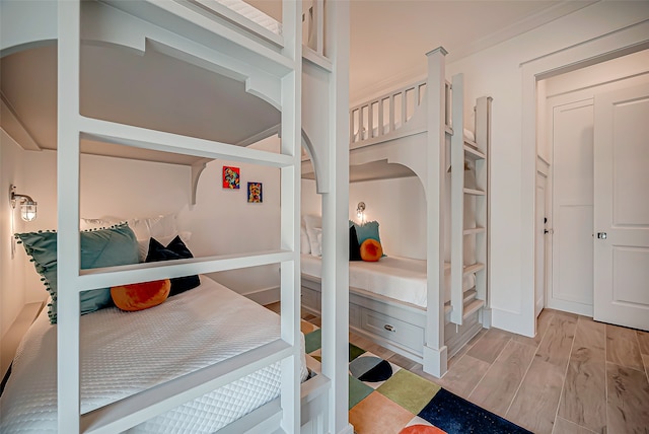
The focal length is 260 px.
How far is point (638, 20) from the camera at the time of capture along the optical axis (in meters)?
1.86

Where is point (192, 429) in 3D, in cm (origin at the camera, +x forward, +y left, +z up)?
(81, 42, -67)

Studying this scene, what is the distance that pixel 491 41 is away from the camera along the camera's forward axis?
2.56 metres

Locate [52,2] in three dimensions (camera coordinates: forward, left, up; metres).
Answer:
(0.55, 0.58, 0.46)

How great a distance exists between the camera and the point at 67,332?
52 cm

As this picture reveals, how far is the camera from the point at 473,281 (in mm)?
2490

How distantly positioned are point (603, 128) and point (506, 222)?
4.63ft

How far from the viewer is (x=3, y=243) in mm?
1387

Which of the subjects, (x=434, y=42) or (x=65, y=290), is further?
(x=434, y=42)

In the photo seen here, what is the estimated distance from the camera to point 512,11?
2252 millimetres

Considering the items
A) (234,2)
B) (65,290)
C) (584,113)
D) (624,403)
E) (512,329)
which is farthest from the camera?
(584,113)

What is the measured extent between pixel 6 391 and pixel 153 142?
947mm

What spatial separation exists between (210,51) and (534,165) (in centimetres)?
271

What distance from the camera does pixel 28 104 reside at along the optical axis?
49.4 inches

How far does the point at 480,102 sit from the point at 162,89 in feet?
8.79

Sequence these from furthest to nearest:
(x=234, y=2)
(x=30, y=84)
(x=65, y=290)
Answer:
(x=30, y=84) → (x=234, y=2) → (x=65, y=290)

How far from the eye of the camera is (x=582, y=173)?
9.39 feet

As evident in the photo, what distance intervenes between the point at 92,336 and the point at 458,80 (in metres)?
2.76

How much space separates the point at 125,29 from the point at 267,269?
2866 mm

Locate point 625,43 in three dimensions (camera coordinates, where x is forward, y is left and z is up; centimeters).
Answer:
(193, -224, 130)

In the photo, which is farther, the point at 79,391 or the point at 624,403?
the point at 624,403

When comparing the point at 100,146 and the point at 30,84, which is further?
the point at 100,146

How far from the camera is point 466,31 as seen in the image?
2.52 m
